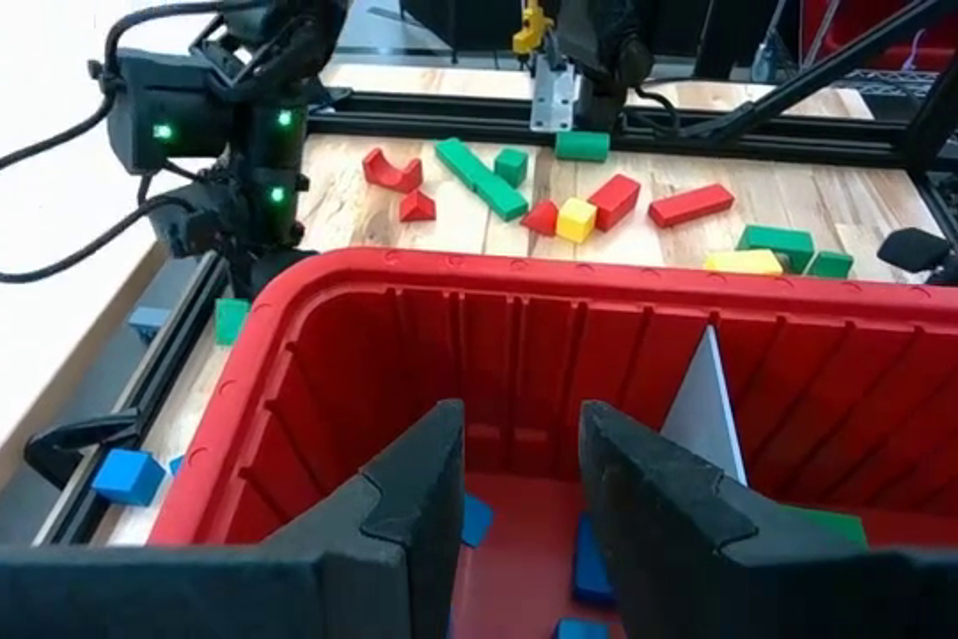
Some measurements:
Exceeds 3 inches in width: the blue block at (128, 478)? Yes or no?
No
How far is the red rectangular block at (706, 201) from the blue block at (128, 478), in inches? Round it. Say it as you would aloud.
Twenty-three inches
Along the viewing direction, how far away is the blue block at (128, 478), in inches? Round it. Say it as you would aloud.
Sixteen inches
